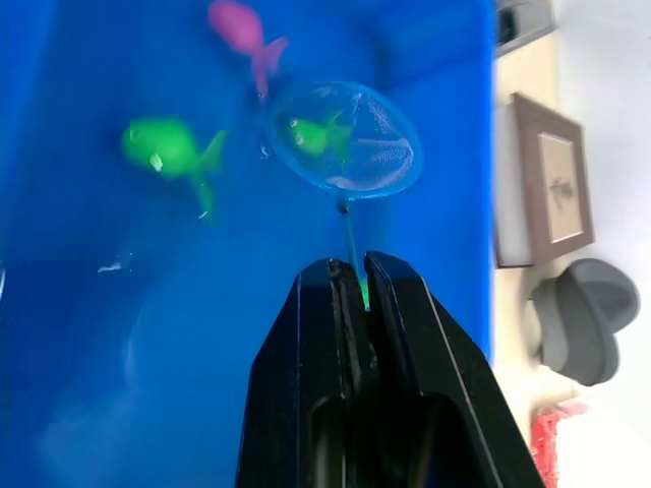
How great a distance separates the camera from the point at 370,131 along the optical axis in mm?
187

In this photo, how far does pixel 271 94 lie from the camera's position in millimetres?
193

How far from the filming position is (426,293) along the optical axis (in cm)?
7.2

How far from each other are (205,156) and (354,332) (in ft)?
0.417

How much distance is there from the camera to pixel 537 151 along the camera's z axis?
0.383m

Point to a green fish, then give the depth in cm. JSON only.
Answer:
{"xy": [316, 135], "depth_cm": 17.7}

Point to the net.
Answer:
[346,139]

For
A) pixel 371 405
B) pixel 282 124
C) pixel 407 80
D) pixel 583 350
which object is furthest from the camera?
pixel 583 350

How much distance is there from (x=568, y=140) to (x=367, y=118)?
367 mm

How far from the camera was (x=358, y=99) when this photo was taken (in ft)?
0.607

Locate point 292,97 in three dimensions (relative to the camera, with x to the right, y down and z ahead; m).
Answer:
(-0.015, -0.063, 0.175)

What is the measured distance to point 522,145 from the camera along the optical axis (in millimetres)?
362

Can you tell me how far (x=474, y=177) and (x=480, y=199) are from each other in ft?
0.043

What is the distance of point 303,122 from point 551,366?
347 millimetres

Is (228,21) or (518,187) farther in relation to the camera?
(518,187)

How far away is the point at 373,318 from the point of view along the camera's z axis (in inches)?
2.86

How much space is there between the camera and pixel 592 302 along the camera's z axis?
348 millimetres

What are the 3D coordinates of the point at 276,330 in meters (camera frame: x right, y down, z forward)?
(-0.008, 0.015, 0.066)
